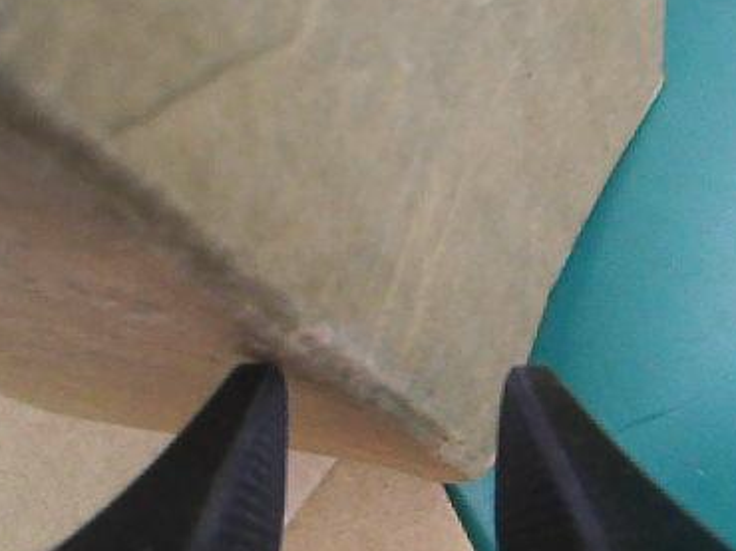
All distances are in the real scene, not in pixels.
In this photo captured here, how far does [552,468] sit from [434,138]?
48mm

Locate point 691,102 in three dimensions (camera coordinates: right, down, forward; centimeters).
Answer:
(7.6, -4.1, 22.7)

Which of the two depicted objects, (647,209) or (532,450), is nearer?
(532,450)

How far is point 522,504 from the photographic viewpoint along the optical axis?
0.106m

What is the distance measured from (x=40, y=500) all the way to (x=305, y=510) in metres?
0.083

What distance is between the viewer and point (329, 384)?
13.3cm

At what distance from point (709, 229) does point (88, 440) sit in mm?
174

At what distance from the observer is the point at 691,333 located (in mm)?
223

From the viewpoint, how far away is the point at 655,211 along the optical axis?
0.228m

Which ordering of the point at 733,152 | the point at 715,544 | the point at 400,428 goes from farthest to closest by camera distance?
the point at 733,152
the point at 400,428
the point at 715,544

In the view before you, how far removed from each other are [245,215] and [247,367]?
2.9cm

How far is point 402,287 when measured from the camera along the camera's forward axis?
0.439ft

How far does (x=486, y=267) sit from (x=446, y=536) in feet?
0.320

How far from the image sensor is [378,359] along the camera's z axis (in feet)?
0.441

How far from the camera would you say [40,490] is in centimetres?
28.5

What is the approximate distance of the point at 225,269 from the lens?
97 millimetres

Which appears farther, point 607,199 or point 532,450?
point 607,199

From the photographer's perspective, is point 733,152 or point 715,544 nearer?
point 715,544

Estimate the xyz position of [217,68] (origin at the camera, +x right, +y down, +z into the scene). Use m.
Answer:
(-0.013, -0.018, 0.083)

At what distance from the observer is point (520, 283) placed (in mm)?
185

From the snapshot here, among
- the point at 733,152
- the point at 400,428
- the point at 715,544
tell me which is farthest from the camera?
the point at 733,152

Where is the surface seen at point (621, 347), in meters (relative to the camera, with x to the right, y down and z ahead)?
(0.058, 0.016, 0.229)
